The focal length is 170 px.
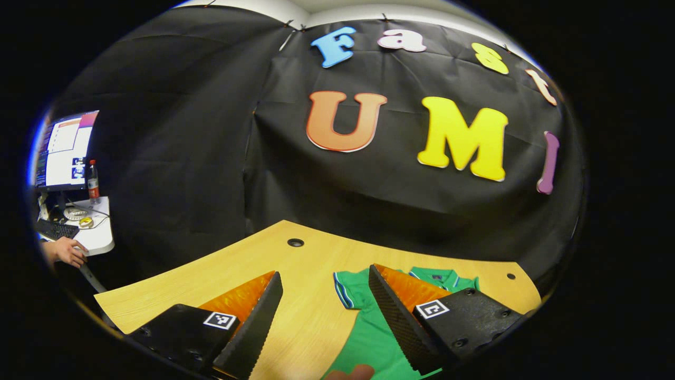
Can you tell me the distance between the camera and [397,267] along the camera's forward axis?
407 millimetres

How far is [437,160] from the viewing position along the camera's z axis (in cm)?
39.5

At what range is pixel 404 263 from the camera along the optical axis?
1.386 feet

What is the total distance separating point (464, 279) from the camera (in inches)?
12.01
